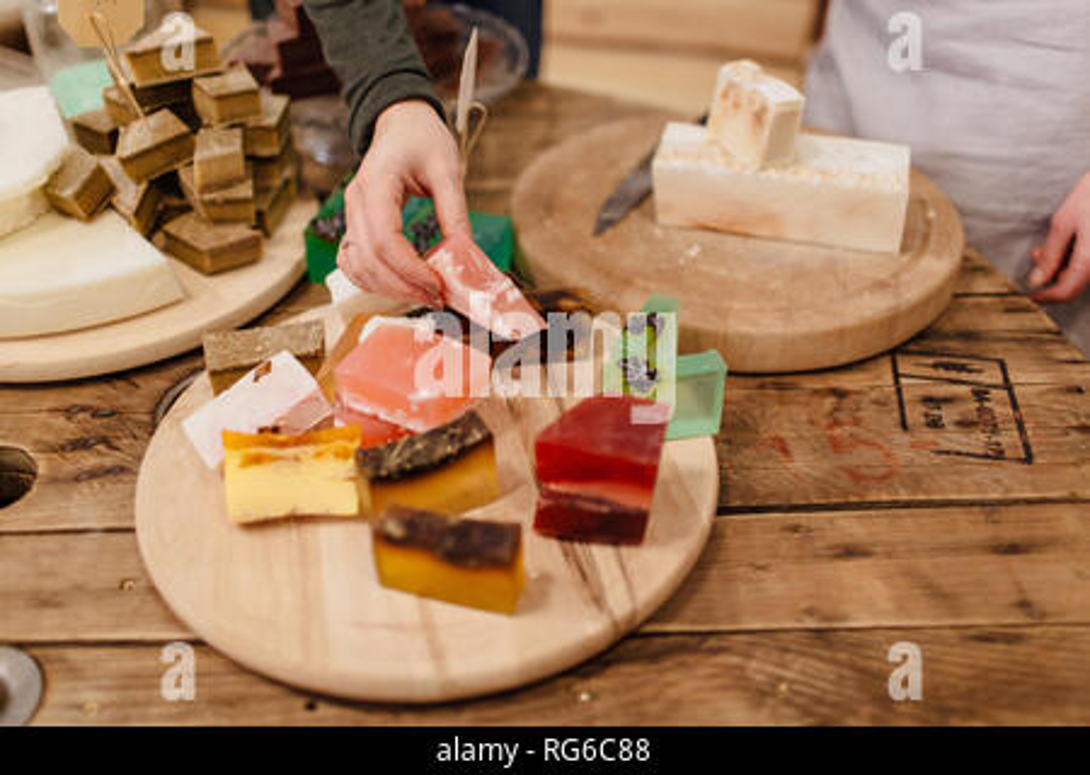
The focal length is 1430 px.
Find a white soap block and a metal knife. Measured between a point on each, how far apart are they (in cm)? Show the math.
White soap block: pixel (786, 194), depth ≈ 106.5 cm
Metal knife: pixel (628, 192), depth ≈ 112.9 cm
Difference in the image plane ≈ 11.4 cm
Depth difference = 112.9 − 106.5 = 6.4 cm
Distance = √(difference in the image plane² + depth difference²) = √(11.4² + 6.4²) = 13.1 cm
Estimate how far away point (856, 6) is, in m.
1.21
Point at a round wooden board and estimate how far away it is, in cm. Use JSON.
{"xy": [398, 633], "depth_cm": 80.6}
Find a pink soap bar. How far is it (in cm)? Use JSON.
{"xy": [410, 374], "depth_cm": 89.1}
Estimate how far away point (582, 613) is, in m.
0.82
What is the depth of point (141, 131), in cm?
103.4
